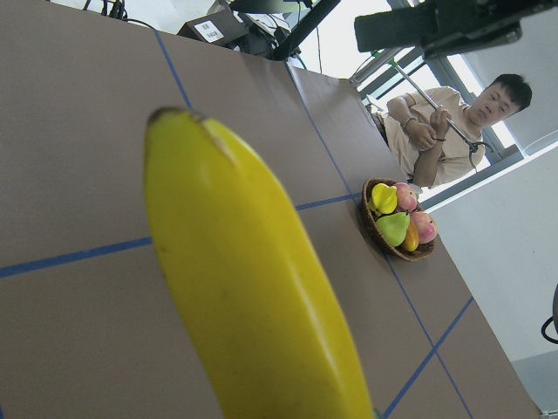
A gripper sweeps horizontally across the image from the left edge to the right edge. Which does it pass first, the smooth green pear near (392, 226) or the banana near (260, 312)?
the banana
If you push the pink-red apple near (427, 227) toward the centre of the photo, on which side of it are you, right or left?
right
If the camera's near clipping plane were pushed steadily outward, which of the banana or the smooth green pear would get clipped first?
the banana
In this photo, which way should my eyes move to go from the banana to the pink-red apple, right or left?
right
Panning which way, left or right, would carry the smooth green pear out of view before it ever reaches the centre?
left
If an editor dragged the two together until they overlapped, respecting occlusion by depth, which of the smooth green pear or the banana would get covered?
the smooth green pear
